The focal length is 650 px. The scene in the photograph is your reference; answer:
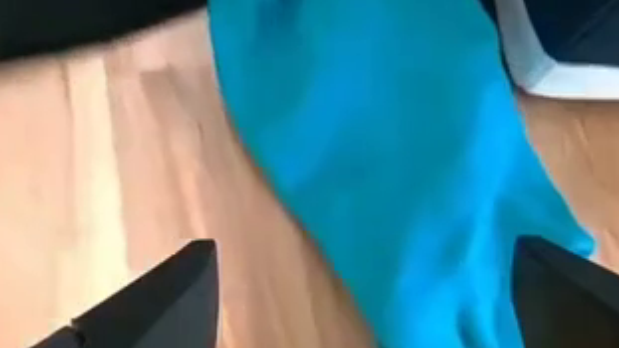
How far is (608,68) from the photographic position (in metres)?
0.17

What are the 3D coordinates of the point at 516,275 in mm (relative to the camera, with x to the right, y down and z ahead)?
(33, 16, 103)

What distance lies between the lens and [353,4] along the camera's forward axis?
6.48 inches

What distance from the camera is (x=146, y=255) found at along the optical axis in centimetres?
17.1

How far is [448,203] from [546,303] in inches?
2.64

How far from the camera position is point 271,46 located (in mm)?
168

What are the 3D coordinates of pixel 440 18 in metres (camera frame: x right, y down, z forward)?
(0.034, -0.040, 0.164)

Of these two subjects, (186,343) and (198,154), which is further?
(198,154)

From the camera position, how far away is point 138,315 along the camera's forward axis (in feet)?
0.25

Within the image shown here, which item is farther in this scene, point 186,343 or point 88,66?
point 88,66

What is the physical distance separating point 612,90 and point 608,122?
0.070ft

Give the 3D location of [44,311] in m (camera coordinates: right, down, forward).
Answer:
(-0.066, 0.034, 0.162)

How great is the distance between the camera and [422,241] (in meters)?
0.16

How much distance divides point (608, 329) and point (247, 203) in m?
0.12

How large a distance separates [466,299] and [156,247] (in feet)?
0.26

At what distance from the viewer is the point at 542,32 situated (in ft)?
0.56

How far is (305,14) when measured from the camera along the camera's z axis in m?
0.17

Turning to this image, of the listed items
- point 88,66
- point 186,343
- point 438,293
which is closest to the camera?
point 186,343

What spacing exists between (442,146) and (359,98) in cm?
2.4

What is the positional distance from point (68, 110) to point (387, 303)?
0.10 m

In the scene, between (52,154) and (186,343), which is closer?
(186,343)

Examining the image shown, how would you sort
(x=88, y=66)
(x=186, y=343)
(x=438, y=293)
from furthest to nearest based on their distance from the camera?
(x=88, y=66)
(x=438, y=293)
(x=186, y=343)

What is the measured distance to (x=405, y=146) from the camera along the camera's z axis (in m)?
0.16
